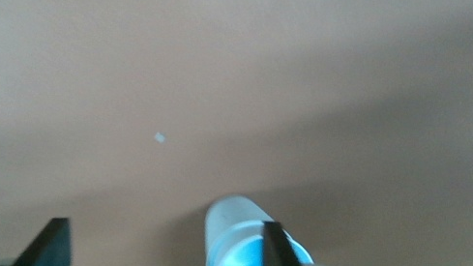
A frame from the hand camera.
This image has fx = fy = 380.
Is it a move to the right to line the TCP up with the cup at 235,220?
Yes.

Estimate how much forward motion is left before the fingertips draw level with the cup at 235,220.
The cup at 235,220: 0.148 meters.

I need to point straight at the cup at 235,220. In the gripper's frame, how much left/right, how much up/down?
Go 0.049 meters to the right and 0.049 meters down.

